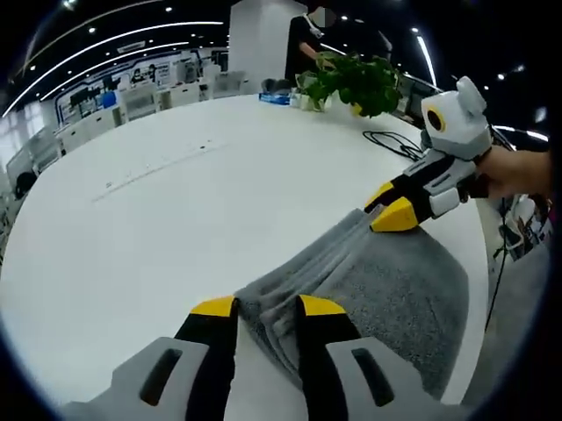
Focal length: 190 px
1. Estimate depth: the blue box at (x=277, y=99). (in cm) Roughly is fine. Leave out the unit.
71
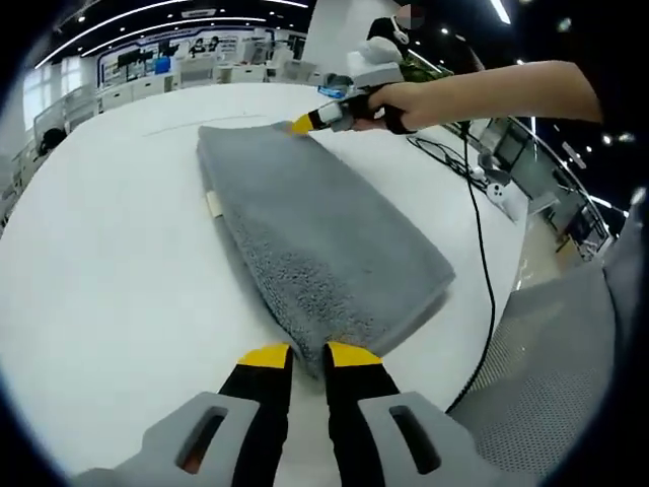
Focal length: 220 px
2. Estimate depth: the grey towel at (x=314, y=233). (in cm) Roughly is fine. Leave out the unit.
17
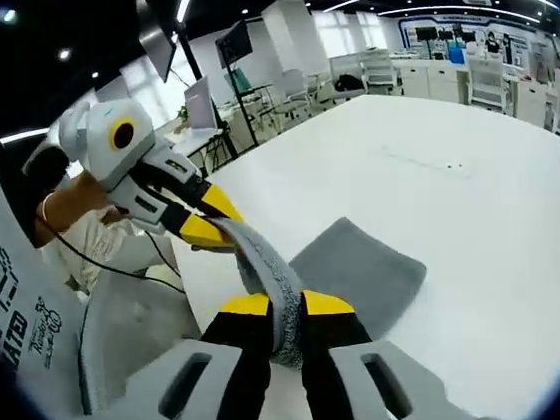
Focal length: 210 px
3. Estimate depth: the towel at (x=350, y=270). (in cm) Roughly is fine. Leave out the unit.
30
